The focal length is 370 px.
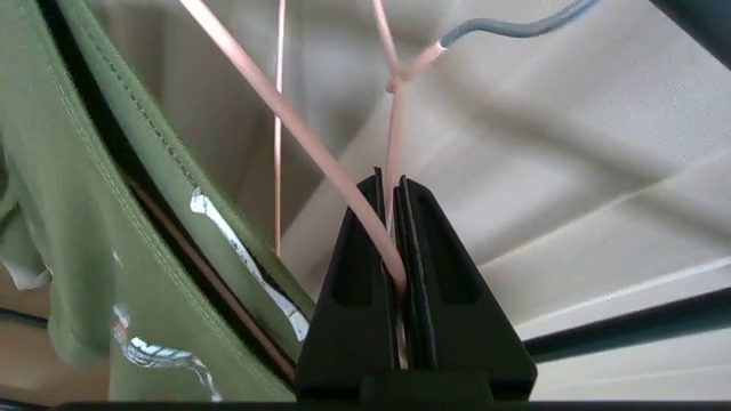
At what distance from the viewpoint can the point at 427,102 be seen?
38.9cm

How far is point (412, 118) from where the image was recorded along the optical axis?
0.406 meters

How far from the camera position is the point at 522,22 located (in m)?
0.307

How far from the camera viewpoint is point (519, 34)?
1.033ft

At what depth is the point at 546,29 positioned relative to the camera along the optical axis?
305mm

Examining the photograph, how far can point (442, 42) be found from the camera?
33.6cm
